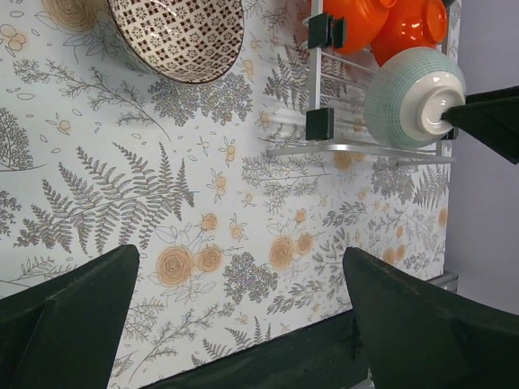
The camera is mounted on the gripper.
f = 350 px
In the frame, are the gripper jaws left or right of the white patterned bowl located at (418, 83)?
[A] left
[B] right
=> A
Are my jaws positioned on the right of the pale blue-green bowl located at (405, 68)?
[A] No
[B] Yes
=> A
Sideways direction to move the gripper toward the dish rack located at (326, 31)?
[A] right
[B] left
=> A
